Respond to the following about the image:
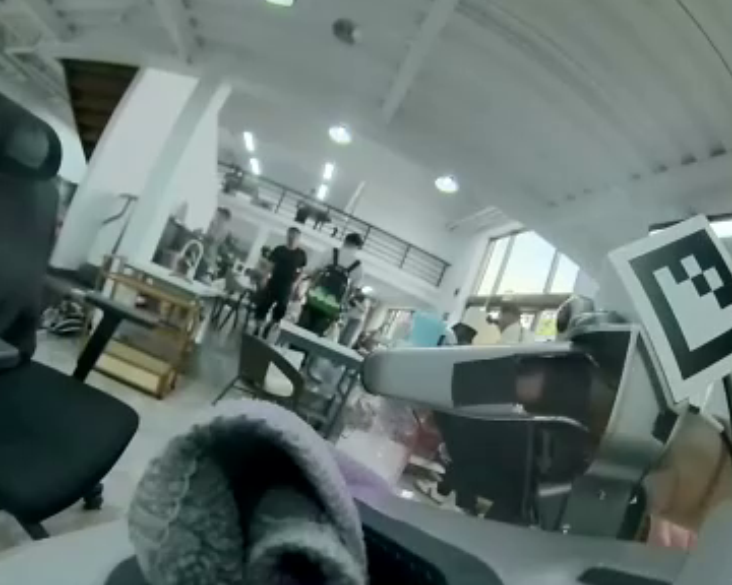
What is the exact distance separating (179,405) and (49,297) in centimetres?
161.7

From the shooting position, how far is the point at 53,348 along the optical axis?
1407 millimetres

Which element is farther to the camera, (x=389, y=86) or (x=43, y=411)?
(x=389, y=86)

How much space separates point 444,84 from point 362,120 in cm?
78.1

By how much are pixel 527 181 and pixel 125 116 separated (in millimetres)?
4007

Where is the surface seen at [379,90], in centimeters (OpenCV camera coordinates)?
(18.0, -175.0, 253.6)

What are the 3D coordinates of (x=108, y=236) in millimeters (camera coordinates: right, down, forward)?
(-2513, -661, 2413)

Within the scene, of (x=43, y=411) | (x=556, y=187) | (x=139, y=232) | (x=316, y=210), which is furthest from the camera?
(x=316, y=210)

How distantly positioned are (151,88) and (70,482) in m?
3.74

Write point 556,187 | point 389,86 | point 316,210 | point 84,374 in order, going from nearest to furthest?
point 84,374 → point 389,86 → point 556,187 → point 316,210

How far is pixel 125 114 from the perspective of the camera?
231.8cm

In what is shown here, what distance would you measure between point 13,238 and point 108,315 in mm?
350

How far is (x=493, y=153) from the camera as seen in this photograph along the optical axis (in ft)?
9.28

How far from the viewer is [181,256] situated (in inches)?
93.55

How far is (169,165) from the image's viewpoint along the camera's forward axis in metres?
2.19

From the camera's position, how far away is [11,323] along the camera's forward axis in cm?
47.8

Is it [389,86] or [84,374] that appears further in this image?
[389,86]

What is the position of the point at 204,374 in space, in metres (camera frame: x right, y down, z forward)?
(-1.364, 0.694, 2.314)

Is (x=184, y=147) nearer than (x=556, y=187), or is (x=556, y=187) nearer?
(x=184, y=147)

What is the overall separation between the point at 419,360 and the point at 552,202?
3658mm

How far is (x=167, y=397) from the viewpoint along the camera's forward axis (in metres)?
1.69

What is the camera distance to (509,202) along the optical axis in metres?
3.11

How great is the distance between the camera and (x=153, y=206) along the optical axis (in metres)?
2.12
